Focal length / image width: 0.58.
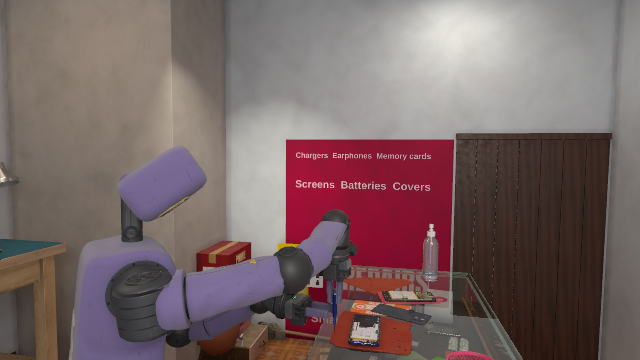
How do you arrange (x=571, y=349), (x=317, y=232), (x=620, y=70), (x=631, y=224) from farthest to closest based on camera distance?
1. (x=571, y=349)
2. (x=620, y=70)
3. (x=631, y=224)
4. (x=317, y=232)

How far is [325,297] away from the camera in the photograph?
2.783 metres

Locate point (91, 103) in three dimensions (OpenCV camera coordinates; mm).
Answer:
(-1383, -463, 2287)

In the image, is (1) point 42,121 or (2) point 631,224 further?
(1) point 42,121

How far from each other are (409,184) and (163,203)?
2112mm

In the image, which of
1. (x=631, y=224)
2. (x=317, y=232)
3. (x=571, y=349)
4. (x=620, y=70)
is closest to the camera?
(x=317, y=232)

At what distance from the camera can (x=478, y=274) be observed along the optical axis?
255.0cm

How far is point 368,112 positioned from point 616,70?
153.4cm

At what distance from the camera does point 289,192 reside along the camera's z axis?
279.2 centimetres

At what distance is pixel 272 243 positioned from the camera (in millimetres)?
2847

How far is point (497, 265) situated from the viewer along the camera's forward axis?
2522 mm

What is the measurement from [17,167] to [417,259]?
270.3cm

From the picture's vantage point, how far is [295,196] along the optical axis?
9.136 ft

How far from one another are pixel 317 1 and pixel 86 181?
1938mm

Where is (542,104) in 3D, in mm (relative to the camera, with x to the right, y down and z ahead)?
(1426, -484, 2423)

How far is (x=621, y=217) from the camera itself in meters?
2.244

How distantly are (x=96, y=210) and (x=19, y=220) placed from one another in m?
0.588

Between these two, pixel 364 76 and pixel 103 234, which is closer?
pixel 103 234

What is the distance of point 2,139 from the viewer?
7.812 ft

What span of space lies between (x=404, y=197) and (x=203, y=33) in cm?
175.0

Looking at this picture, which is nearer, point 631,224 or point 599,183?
point 631,224

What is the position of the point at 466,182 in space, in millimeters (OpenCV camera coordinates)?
(981, 17, 2531)

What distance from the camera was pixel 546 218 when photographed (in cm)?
244.5
